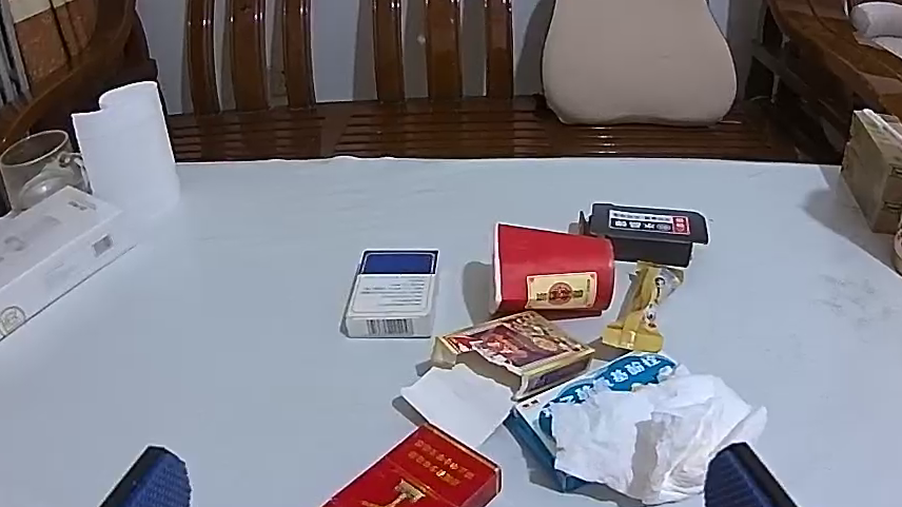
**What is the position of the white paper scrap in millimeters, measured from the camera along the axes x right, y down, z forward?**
(8, 83, 395)

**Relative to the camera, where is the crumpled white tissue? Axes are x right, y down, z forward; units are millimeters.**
(106, 87, 322)

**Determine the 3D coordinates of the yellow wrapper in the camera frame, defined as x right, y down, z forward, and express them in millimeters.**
(138, 23, 434)

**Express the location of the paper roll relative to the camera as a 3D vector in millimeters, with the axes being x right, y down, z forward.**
(-315, -113, 576)

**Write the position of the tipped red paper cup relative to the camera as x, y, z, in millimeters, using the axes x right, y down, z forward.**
(73, 3, 440)

